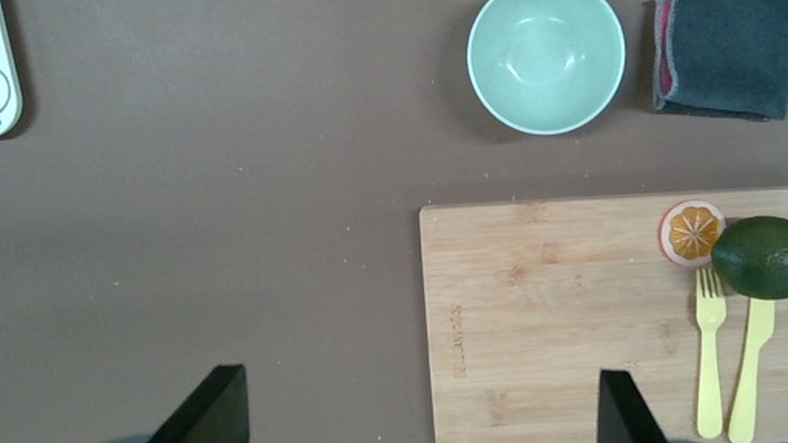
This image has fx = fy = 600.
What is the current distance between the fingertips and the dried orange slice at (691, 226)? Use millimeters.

397 millimetres.

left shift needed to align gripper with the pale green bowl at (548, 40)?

No.

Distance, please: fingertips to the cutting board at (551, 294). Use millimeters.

368 millimetres.

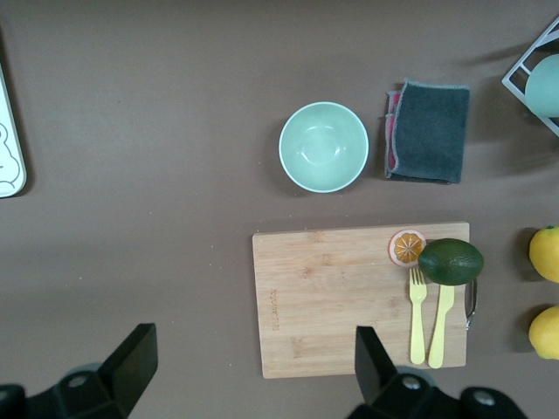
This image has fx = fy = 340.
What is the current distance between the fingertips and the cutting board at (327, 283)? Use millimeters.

367 millimetres.

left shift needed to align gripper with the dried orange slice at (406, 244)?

No.

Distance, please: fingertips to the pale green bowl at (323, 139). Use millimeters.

370 millimetres.

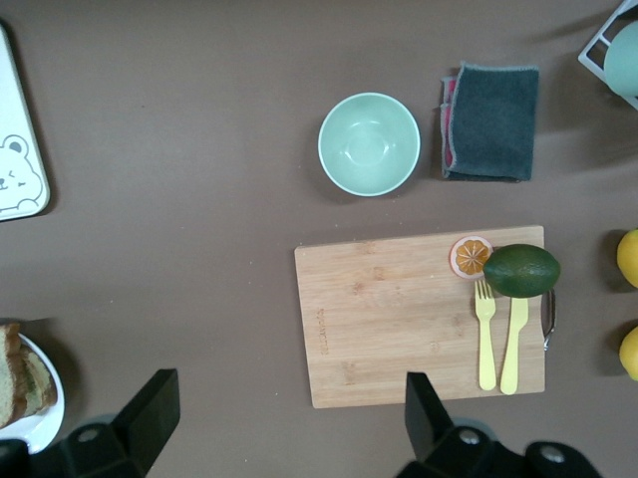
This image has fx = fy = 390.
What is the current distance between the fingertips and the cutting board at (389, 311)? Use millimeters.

378 millimetres.

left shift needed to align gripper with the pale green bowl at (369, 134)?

No.

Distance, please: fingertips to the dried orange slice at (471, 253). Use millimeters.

399 millimetres.

